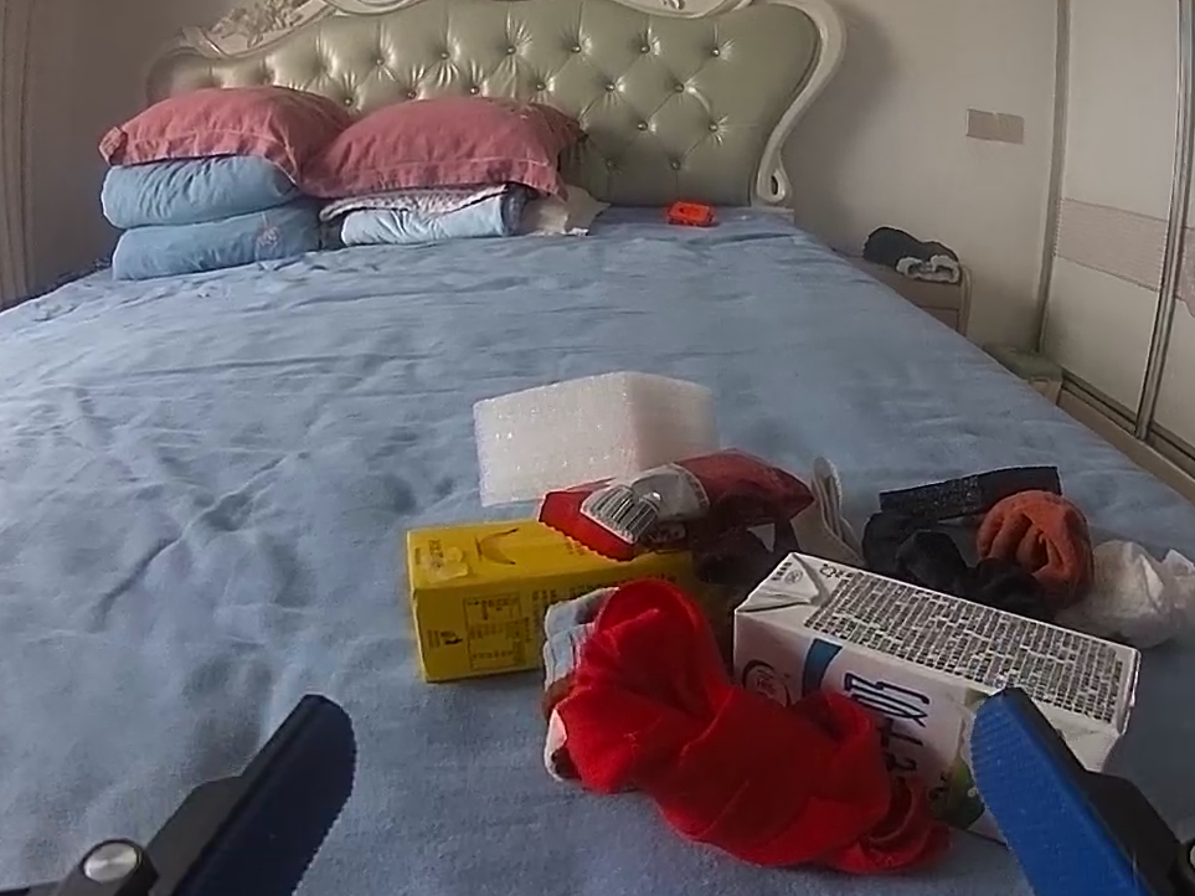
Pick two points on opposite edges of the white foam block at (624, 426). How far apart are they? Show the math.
True size: about 10.8 cm
Edge pixels: (477, 458), (713, 408)
Apparent size = sqrt((713 - 477)^2 + (458 - 408)^2) = 241 px
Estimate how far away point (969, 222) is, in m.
2.119
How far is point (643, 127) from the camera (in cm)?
188.2
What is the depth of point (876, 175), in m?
2.058
